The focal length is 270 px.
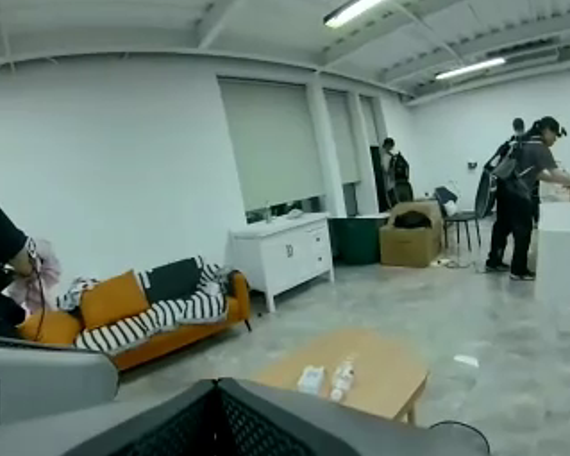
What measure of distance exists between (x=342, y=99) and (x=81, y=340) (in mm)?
4812

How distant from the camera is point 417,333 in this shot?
5.930 feet

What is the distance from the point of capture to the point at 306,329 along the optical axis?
83.17 inches

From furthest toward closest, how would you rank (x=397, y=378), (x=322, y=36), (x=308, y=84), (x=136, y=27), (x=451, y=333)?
(x=308, y=84) → (x=322, y=36) → (x=136, y=27) → (x=451, y=333) → (x=397, y=378)

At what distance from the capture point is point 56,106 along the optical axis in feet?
5.482

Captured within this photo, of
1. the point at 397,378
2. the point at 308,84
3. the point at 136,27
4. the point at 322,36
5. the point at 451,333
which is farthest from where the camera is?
the point at 308,84

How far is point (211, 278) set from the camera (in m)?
2.258

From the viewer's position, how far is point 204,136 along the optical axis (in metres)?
2.603

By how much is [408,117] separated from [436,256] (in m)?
3.562

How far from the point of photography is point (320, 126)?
3857 mm

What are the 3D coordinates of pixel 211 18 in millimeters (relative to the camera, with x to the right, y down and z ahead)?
(-556, -1888, 2060)

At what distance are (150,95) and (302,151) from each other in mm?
2121

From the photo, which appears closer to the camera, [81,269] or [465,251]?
[81,269]

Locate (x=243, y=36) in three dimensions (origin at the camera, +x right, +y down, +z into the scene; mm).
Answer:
(-368, -2171, 2741)

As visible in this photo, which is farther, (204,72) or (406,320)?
(204,72)

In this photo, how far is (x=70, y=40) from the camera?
5.251 ft

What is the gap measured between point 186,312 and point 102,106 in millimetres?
1929

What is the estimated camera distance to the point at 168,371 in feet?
5.474

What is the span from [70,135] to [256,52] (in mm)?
2203

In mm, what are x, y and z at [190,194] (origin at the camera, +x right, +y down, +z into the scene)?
(-897, -339, 2487)

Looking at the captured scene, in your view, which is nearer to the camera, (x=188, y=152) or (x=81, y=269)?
(x=81, y=269)

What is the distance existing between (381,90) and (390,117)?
0.523 metres

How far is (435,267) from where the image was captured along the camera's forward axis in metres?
2.996
